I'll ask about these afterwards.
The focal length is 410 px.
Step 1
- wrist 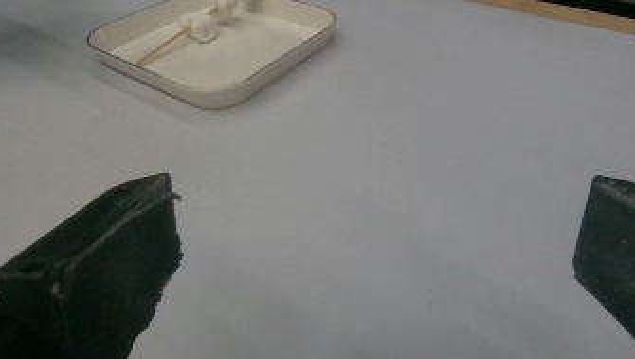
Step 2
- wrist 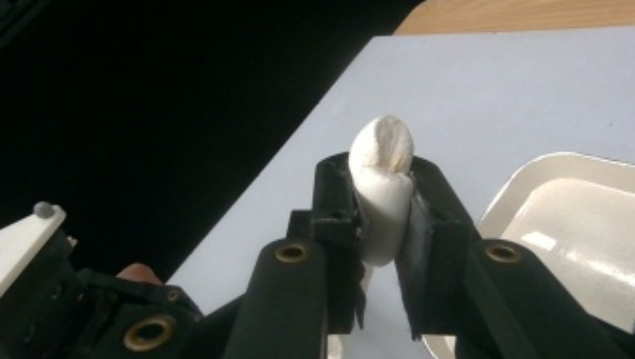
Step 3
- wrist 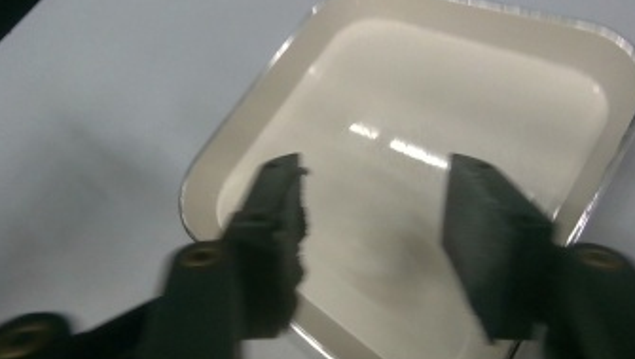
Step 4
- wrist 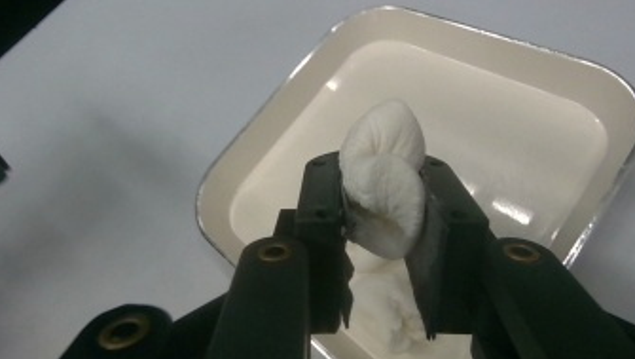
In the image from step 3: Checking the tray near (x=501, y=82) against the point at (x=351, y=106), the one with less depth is the tray near (x=501, y=82).
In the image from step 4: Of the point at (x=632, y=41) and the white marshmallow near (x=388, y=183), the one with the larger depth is the point at (x=632, y=41).
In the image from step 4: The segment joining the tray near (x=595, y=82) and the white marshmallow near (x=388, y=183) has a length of 12 centimetres.
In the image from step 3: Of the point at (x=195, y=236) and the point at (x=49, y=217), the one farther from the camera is the point at (x=49, y=217).
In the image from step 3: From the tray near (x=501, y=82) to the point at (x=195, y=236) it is 14 centimetres.
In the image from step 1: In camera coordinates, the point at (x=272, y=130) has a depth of 25 centimetres.
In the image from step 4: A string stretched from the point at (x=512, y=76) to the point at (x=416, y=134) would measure 11 centimetres.
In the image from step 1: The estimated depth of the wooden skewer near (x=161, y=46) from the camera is 32 centimetres.
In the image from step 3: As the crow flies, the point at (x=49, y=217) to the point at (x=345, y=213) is 19 centimetres.
